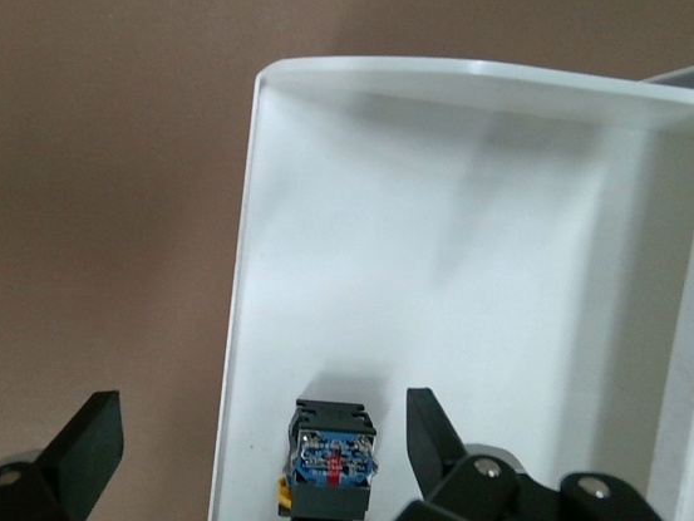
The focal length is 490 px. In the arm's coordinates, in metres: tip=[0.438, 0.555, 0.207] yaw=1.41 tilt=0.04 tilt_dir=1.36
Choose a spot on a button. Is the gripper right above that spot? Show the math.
Button: at (330, 452)
Where the gripper would land: (265, 335)
Gap right in the picture ≈ 0.026 m
Gap up in the picture ≈ -0.044 m
Picture right, in the arm's axes = (cos(yaw), sin(yaw)) = (cos(1.41), sin(1.41)) = (0.160, 0.987)
Picture up, in the arm's axes = (-sin(yaw), cos(yaw)) = (-0.987, 0.160)
Move = gap right * picture right + gap up * picture up = 0.026 * (0.160, 0.987) + (-0.044) * (-0.987, 0.160) = (0.048, 0.019) m
Target = tip + move = (0.438, 0.555) + (0.048, 0.019) = (0.486, 0.574) m
Length of the move = sqrt(0.048^2 + 0.019^2) = 0.052 m
Lined up (within 0.02 m)? 0.052 >= 0.02, so no
